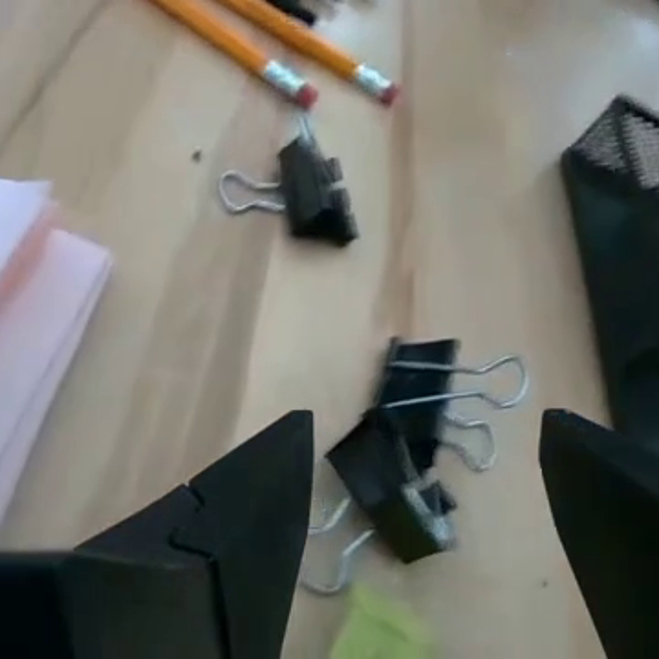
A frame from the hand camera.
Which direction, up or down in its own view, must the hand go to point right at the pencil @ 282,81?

Up

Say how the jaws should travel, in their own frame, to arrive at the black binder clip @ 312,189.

2.8 cm left, 3.3 cm up, 8.7 cm forward

